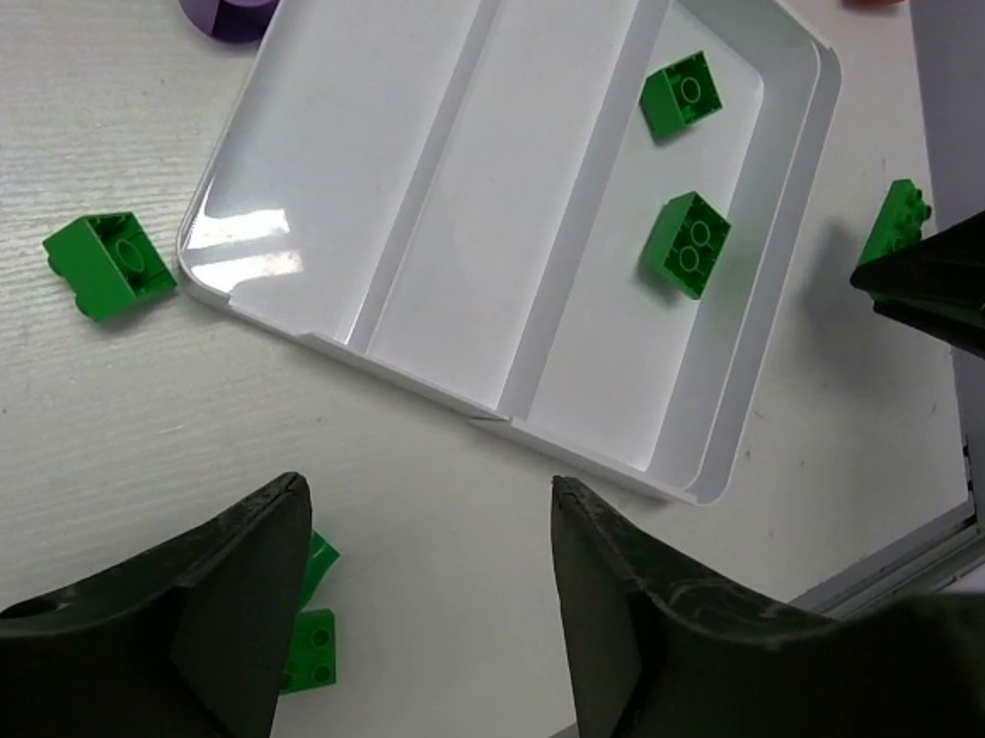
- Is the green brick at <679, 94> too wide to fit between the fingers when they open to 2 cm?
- yes
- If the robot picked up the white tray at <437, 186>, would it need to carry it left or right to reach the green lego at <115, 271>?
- left
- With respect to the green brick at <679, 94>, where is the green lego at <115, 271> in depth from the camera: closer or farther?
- closer
